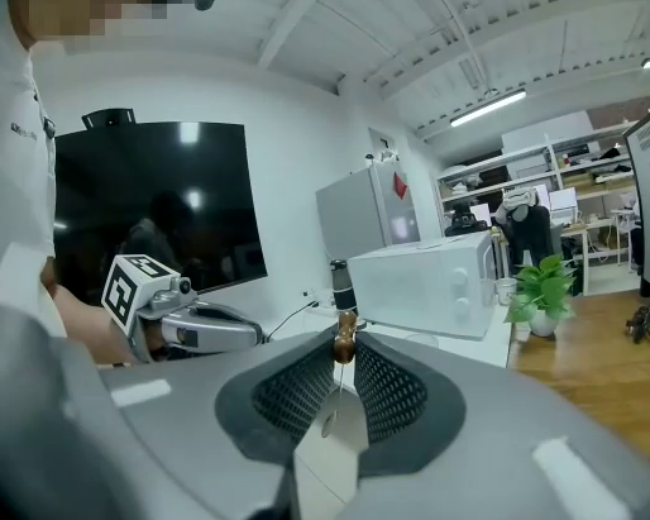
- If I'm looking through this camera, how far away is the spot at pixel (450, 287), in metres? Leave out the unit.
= 0.431
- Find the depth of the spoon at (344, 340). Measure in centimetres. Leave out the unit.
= 10.4
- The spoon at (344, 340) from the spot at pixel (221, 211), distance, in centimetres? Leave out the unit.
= 78.2
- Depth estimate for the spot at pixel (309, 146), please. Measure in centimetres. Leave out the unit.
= 142.4
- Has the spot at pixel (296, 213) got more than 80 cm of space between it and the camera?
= yes
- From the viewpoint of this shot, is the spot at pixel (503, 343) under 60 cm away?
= yes
